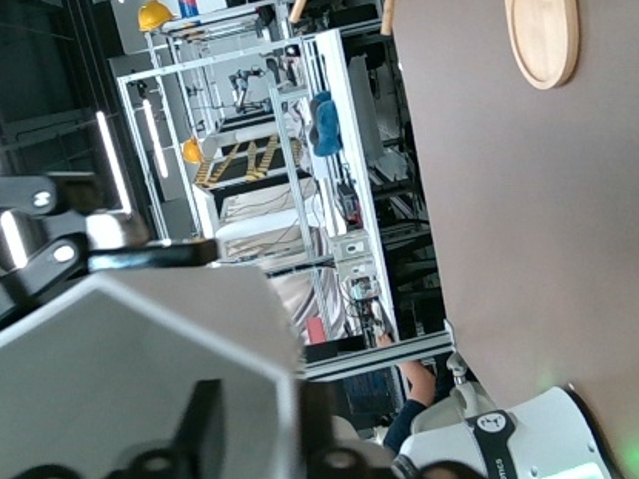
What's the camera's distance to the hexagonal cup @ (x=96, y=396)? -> 16.9 cm.
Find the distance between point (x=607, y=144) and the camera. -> 59.9 cm.
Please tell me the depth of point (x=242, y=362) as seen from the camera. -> 16.1 cm.
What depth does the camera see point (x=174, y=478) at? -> 11.5 cm.
